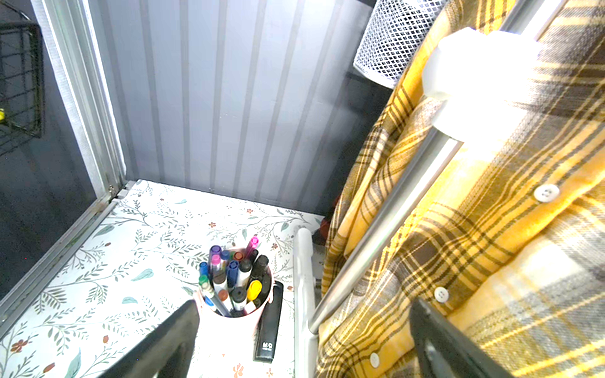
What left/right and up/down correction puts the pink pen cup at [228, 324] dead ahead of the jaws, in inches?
3.4 in to the left and 6.3 in down, then it's aligned.
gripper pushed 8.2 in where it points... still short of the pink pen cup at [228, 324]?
Nope
